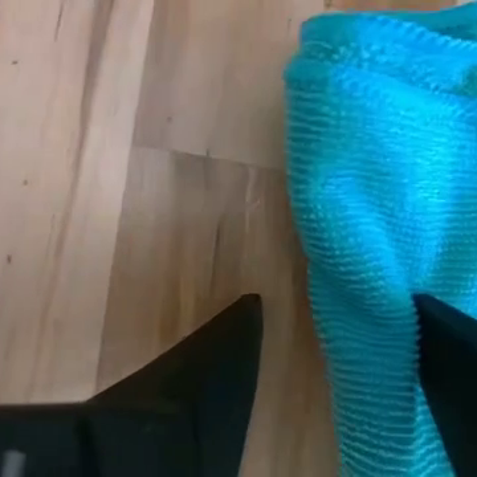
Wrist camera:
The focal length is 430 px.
Q1. Tell the distance of the fingers tips to the small bunched turquoise towel @ (449, 227). Measure in cm.
A1. 3.6 cm

